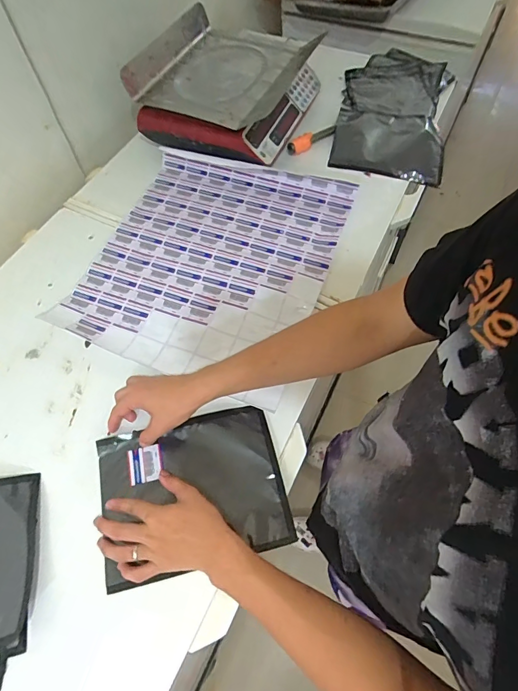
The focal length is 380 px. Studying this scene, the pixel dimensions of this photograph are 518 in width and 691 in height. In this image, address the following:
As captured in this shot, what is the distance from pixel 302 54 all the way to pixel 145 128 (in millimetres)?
385

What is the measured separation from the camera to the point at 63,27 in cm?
75.7

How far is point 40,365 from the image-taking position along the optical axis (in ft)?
2.131

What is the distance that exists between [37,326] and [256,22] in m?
1.189

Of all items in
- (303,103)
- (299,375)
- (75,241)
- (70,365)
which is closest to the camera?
(299,375)

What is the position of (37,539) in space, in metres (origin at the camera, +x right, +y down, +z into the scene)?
(-0.295, 0.259, 0.511)

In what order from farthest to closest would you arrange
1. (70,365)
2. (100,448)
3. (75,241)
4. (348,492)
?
(75,241), (70,365), (100,448), (348,492)

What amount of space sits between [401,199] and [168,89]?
21.74 inches

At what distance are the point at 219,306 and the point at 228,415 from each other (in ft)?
0.670

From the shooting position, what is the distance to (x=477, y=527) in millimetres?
241

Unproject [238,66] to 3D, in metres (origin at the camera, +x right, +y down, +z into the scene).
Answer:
(-0.046, -0.618, 0.850)

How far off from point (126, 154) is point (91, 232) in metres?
0.250

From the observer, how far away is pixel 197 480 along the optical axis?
56.1 cm

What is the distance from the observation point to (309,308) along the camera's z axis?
678 mm

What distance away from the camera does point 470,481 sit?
268mm

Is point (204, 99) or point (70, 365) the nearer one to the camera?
point (70, 365)

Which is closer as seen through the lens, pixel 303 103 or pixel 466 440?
pixel 466 440

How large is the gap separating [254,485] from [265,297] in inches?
12.51

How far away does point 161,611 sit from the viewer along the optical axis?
49.6 centimetres

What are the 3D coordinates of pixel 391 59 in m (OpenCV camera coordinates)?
(0.341, -0.735, 0.987)

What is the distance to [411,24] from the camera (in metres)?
1.076

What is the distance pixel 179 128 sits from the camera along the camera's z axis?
81.5 centimetres
